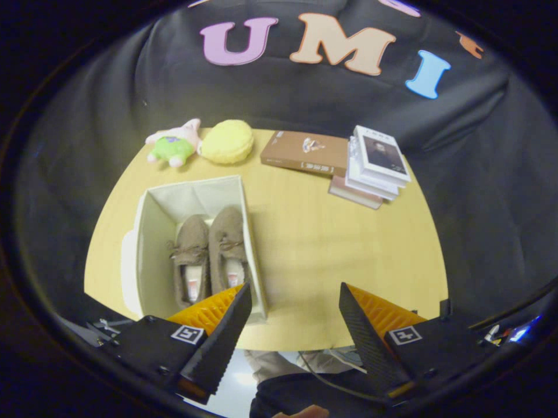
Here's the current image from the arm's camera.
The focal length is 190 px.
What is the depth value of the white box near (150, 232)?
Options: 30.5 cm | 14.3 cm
30.5 cm
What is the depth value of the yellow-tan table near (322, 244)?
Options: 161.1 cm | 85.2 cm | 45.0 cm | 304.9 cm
45.0 cm
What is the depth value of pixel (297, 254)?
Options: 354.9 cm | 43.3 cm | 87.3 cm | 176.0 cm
43.3 cm
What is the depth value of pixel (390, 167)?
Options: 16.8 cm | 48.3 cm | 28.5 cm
48.3 cm
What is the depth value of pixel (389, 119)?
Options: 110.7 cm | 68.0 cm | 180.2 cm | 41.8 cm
68.0 cm
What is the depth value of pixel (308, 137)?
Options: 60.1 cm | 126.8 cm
60.1 cm
